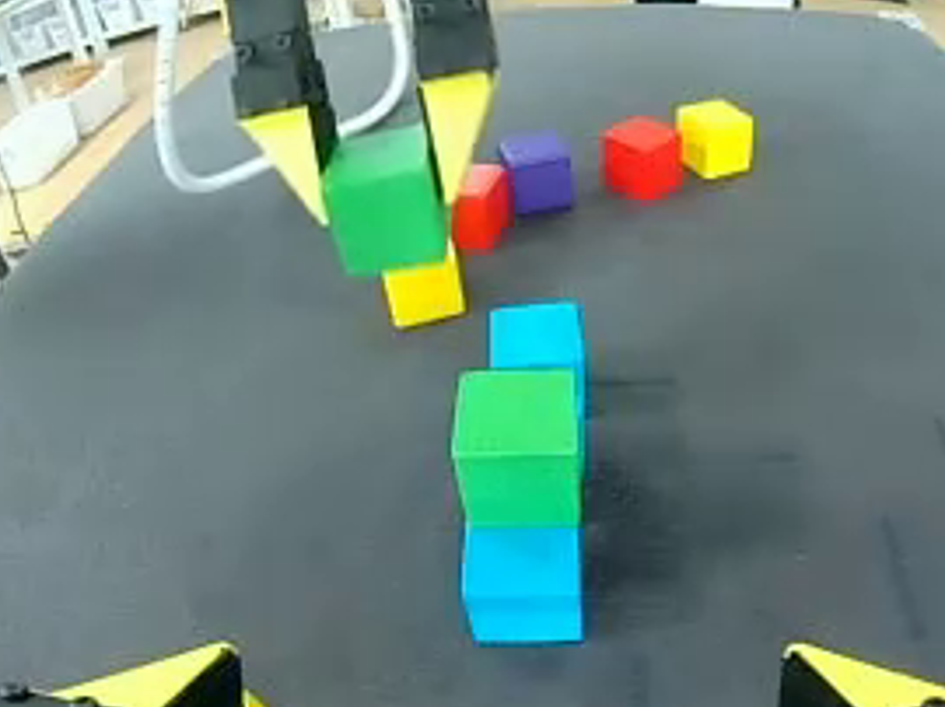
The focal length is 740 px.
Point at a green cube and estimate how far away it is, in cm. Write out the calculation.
Position in the image: (519, 449)
Endpoints: (516, 372), (516, 526)
Span in the image = 526 - 372 = 154 px
True span ~ 3.9 cm
Depth = focal length * true span / span in the image = 740 * 3.9 / 154 = 18.7 cm
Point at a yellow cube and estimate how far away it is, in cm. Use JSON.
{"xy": [719, 127], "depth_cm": 35.3}
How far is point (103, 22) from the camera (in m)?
3.548
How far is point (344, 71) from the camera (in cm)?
53.6
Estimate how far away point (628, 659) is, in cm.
19.4
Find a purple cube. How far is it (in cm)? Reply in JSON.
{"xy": [533, 159], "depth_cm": 33.9}
